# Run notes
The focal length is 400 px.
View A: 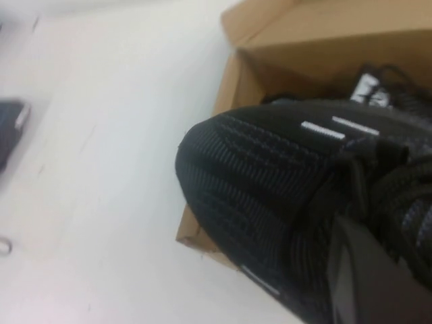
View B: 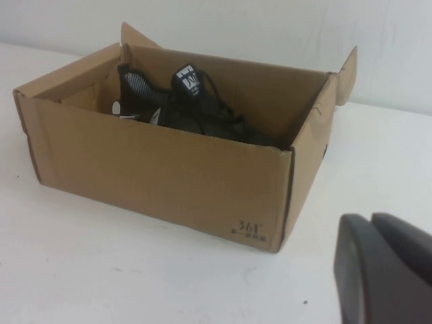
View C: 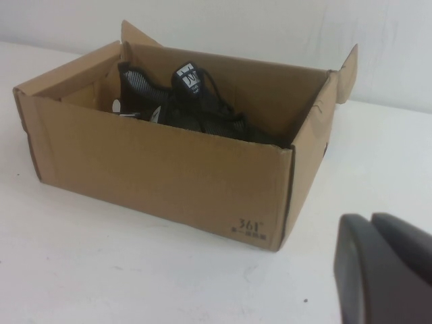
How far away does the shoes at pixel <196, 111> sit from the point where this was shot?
About 52 cm.
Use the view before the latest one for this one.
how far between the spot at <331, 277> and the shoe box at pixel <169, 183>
About 19 cm.
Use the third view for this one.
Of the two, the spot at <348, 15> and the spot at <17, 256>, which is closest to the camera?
The spot at <17, 256>.
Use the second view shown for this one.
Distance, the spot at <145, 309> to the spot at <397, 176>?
About 38 cm.
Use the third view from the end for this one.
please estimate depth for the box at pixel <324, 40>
About 38 cm.
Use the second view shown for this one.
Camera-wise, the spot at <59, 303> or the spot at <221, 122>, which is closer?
The spot at <59, 303>.
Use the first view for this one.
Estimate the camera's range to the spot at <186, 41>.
About 67 cm.
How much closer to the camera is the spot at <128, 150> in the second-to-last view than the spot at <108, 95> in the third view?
18 cm.
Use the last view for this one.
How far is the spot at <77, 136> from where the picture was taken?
About 44 cm.
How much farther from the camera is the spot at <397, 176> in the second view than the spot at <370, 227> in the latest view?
45 cm.
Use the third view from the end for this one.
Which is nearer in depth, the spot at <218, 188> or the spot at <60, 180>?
The spot at <218, 188>.
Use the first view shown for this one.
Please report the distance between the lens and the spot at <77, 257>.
About 57 cm.
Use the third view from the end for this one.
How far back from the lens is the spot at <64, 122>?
About 73 cm.
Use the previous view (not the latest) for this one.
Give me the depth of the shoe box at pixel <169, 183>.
About 43 cm.
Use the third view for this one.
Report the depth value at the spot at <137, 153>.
About 42 cm.
